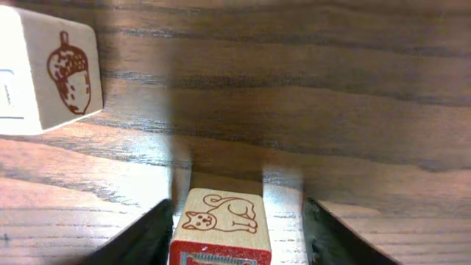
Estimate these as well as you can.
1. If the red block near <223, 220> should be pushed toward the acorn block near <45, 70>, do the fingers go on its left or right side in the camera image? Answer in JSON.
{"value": "right"}
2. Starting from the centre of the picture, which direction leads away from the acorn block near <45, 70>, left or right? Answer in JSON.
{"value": "right"}
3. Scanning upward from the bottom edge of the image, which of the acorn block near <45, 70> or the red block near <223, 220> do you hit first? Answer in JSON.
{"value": "the red block"}
